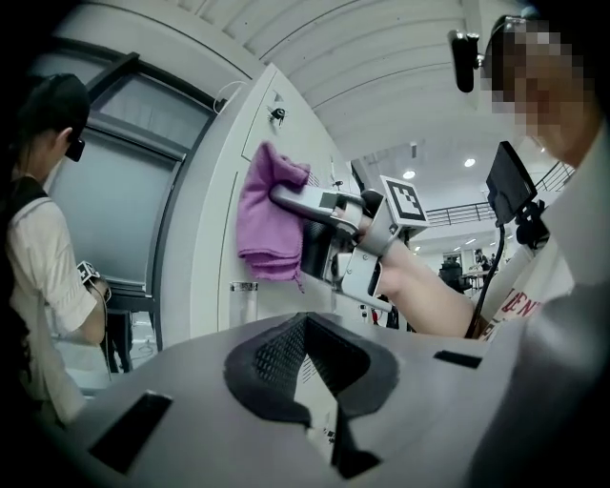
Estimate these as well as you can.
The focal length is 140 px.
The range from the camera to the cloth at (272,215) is 0.16 metres.
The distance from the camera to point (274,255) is 0.15 metres.
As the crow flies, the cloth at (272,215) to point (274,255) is 0.04 metres.
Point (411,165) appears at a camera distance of 4.72 metres.
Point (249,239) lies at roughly 0.14 metres from the camera.
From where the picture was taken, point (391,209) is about 0.14 metres away.
